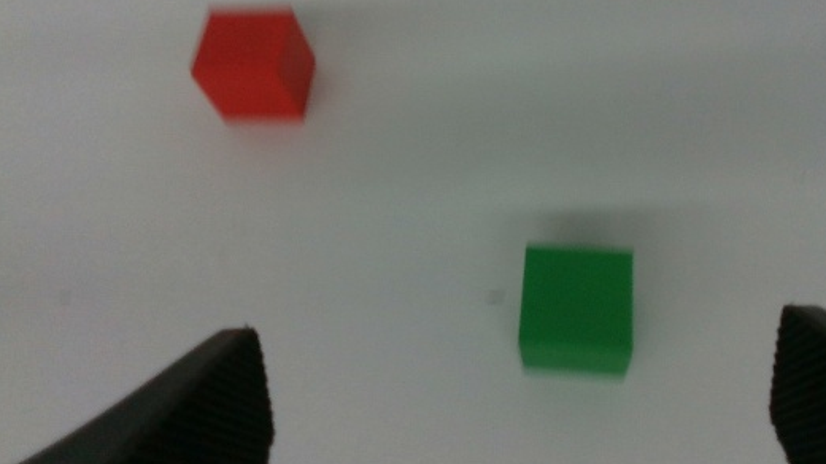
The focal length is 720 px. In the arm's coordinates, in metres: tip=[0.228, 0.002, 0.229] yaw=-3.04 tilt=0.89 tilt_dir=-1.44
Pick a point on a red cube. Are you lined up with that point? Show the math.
Red cube: pixel (253, 64)
Going straight down, the gripper lands: below the picture
Gap right in the picture ≈ -0.143 m
Gap up in the picture ≈ 0.228 m
Picture right, in the arm's axes = (cos(yaw), sin(yaw)) = (cos(-3.04), sin(-3.04)) = (-0.995, -0.101)
Picture up, in the arm's axes = (-sin(yaw), cos(yaw)) = (0.101, -0.995)
Move = gap right × picture right + gap up × picture up = -0.143 × (-0.995, -0.101) + 0.228 × (0.101, -0.995) = (0.165, -0.212) m
Target = tip + move = (0.228, 0.002) + (0.165, -0.212) = (0.393, -0.210) m
Length of the move = √(0.165² + (-0.212)²) = 0.269 m
Lined up (within 0.02 m)? 0.269 ≥ 0.02, so no
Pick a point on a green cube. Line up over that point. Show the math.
Green cube: pixel (577, 305)
Going straight down, the gripper lands: below the picture
Gap right in the picture ≈ 0.024 m
Gap up in the picture ≈ 0.084 m
Picture right, in the arm's axes = (cos(yaw), sin(yaw)) = (cos(-3.04), sin(-3.04)) = (-0.995, -0.101)
Picture up, in the arm's axes = (-sin(yaw), cos(yaw)) = (0.101, -0.995)
Move = gap right × picture right + gap up × picture up = 0.024 × (-0.995, -0.101) + 0.084 × (0.101, -0.995) = (-0.015, -0.086) m
Target = tip + move = (0.228, 0.002) + (-0.015, -0.086) = (0.213, -0.084) m
Length of the move = √((-0.015)² + (-0.086)²) = 0.087 m
Lined up before the move (within 0.02 m)? 0.087 ≥ 0.02, so no
